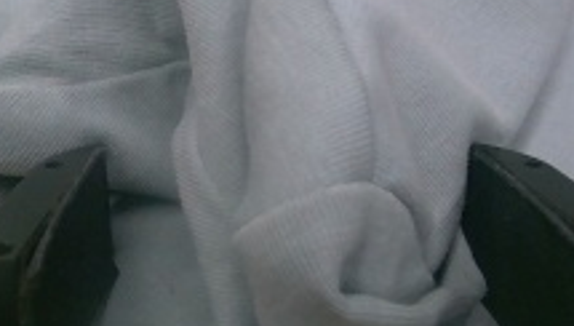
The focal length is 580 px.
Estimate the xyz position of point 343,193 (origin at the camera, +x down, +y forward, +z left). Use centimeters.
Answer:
(0.4, 8.1, -0.7)

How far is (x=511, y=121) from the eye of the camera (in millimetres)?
110

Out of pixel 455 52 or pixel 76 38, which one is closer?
pixel 76 38

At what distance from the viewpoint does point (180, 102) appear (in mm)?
100

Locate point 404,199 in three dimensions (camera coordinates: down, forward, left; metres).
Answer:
(0.005, 0.091, -0.018)

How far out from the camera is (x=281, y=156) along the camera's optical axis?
0.083 metres

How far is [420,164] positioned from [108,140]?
0.051 meters

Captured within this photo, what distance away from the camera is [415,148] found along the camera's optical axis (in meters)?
0.095

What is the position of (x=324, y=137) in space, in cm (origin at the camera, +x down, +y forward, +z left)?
(-0.4, 8.3, -0.5)

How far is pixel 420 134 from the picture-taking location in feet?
0.315

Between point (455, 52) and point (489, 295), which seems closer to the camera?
point (489, 295)

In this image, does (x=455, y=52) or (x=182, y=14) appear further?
(x=455, y=52)

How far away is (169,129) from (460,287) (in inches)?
2.10

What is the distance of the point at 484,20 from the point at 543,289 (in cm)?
6.8

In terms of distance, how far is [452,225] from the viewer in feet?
0.314

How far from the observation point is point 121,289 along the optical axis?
9.1cm

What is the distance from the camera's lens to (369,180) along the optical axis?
0.279 ft

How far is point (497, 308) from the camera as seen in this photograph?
0.088 meters

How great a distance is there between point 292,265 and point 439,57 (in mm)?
48
